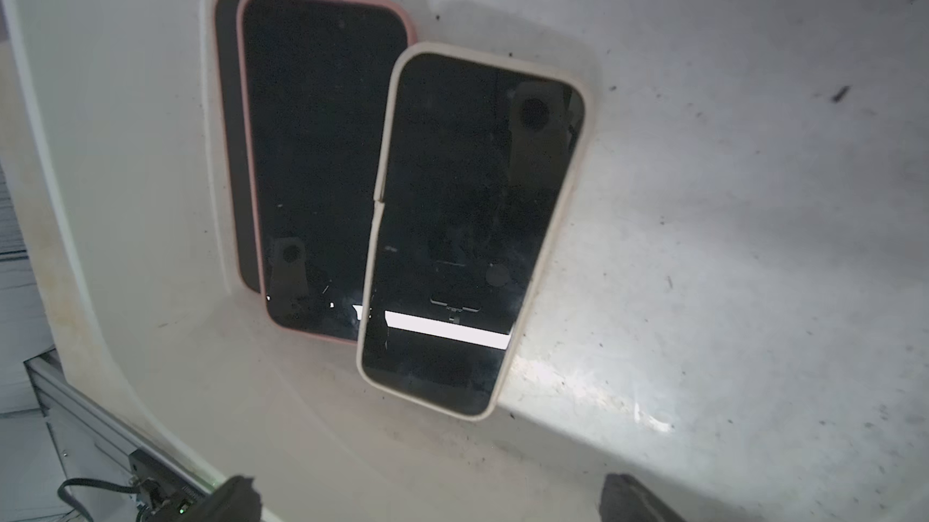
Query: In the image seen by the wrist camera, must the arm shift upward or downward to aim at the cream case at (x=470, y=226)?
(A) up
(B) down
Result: (A)
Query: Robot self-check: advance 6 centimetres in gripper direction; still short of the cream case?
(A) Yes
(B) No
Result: (A)
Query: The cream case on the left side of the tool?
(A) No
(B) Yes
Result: (A)
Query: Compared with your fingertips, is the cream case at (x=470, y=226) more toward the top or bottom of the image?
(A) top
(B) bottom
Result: (A)
